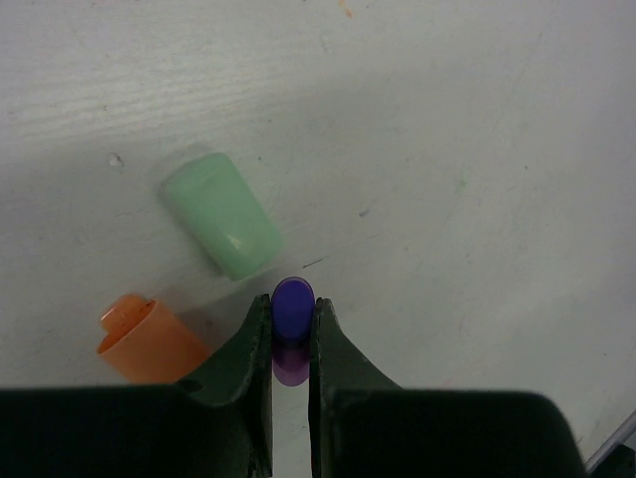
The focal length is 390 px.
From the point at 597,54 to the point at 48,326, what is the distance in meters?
0.324

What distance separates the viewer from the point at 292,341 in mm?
102

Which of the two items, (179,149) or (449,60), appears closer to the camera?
(179,149)

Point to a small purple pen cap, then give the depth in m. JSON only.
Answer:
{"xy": [292, 302], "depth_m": 0.129}

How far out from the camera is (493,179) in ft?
0.701

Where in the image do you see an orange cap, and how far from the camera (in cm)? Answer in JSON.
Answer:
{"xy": [148, 339], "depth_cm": 12.2}

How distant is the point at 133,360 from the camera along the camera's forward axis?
4.76 inches

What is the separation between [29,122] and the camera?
0.372 feet

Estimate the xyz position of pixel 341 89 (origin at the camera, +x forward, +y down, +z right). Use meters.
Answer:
(0.160, -0.061, 0.010)

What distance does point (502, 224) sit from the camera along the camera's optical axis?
0.734 feet

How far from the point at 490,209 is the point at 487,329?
0.240 feet

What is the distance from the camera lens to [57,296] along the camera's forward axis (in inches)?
4.86

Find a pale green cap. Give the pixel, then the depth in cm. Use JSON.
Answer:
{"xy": [221, 214], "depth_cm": 12.7}

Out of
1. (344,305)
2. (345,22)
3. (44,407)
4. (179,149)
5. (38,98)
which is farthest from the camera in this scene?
(344,305)

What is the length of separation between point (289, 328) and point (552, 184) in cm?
21.1

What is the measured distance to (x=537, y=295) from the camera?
25.3 centimetres

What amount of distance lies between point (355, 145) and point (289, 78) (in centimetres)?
3.9

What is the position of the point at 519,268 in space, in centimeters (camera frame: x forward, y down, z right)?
(23.8, 1.8, 12.4)

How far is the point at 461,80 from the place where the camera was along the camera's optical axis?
19.2 centimetres

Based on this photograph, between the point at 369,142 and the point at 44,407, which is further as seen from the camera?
the point at 369,142
